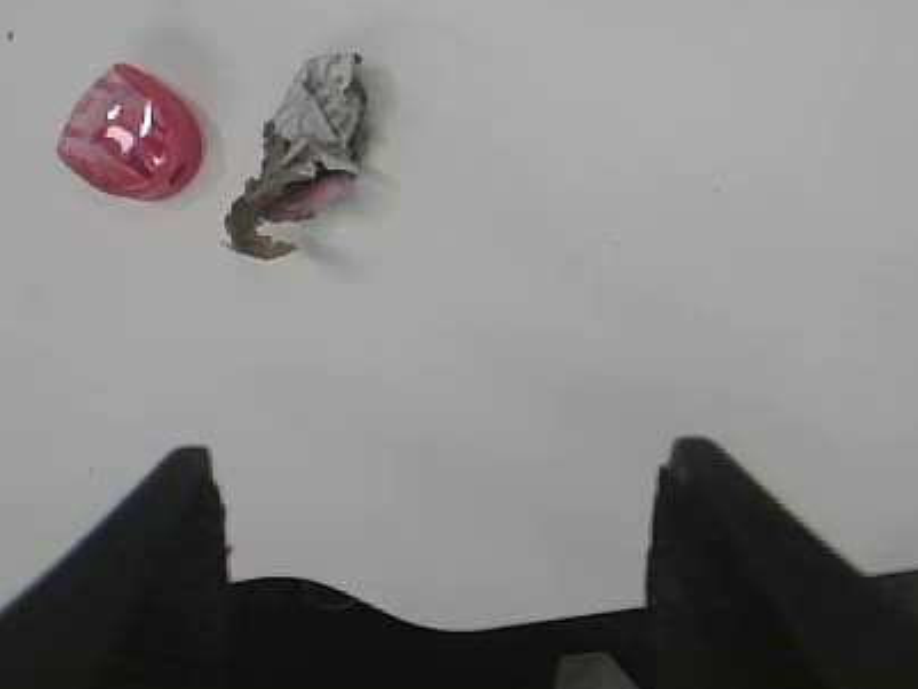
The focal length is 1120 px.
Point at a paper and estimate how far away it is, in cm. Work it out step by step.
Location: (317, 129)
Opposite edges: (265, 260), (351, 53)
Size in pixels = √((351 - 265)² + (260 - 53)²) = 224 px
Real size ≈ 6.8 cm
Distance = focal length × real size / size in pixels = 1120 × 6.8 / 224 = 34.0 cm
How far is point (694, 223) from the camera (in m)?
0.329
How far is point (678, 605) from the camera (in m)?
0.106
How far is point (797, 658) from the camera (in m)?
0.078
